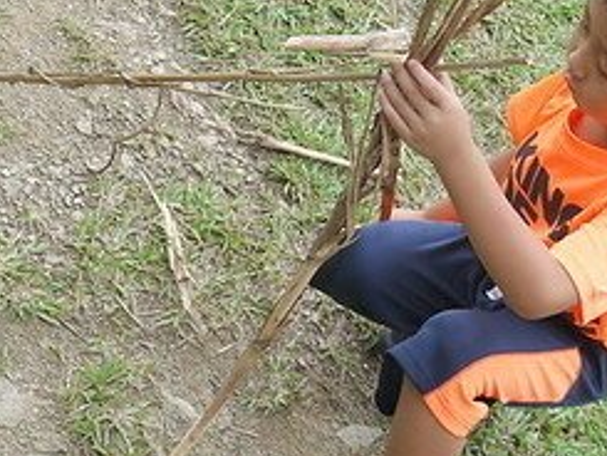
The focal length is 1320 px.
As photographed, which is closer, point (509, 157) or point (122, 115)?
point (509, 157)

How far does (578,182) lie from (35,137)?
3.68 ft

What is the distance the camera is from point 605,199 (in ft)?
6.84

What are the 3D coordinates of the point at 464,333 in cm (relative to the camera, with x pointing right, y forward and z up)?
(26, 217, -17)

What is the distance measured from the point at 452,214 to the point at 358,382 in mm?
426

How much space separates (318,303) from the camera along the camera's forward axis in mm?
2782

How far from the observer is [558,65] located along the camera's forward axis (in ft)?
11.6

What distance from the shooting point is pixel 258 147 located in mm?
2930

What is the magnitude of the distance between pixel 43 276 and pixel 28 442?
0.33 metres

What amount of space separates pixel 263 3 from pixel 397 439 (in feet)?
4.19

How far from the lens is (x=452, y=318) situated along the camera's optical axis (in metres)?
2.20

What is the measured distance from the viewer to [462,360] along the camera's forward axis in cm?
215

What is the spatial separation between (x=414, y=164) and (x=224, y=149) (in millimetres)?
498

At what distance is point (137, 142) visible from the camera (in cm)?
279

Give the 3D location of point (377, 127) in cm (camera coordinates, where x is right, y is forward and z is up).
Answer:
(12, 204, 16)

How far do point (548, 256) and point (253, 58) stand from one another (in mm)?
1257

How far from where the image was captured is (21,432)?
2.32 meters

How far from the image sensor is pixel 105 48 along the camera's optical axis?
2872mm

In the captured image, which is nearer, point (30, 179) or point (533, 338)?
point (533, 338)

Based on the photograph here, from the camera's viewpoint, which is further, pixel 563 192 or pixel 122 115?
pixel 122 115

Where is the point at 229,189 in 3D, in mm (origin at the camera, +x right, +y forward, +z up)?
(-157, 2830, 84)
